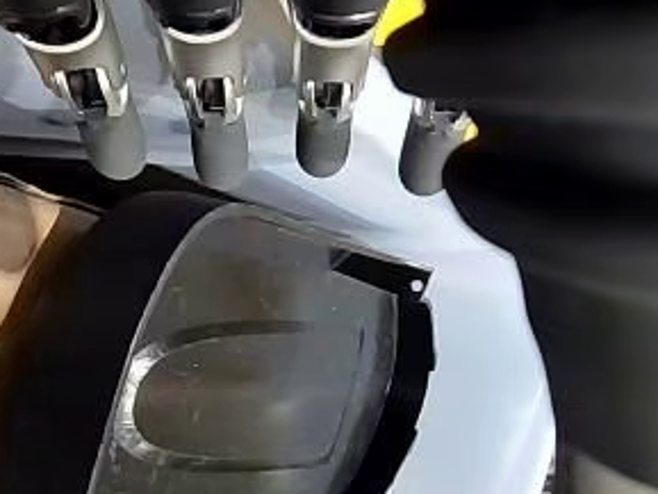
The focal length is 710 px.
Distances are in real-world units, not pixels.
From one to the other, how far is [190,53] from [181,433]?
0.172 m

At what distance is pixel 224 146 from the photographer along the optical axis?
0.174 meters

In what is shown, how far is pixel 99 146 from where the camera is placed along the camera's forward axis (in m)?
0.160

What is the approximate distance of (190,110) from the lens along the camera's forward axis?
0.542 ft

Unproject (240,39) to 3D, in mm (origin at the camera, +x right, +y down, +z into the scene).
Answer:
(-18, -42, 149)

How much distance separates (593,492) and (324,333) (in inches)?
11.28

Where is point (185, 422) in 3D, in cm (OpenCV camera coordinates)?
(-5.7, 7.0, 27.3)

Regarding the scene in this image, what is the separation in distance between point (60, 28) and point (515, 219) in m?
0.089

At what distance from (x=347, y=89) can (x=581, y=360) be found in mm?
109

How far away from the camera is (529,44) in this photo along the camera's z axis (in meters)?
0.056

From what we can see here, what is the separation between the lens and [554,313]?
0.213 feet

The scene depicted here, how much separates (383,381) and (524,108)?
0.361m

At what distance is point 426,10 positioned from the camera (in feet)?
0.221

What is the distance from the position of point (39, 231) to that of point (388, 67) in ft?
0.490

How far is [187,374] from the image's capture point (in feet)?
0.888

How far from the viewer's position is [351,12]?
0.435 ft

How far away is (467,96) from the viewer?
0.063 metres

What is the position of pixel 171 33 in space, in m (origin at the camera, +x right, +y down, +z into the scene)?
(-0.030, -0.040, 0.138)
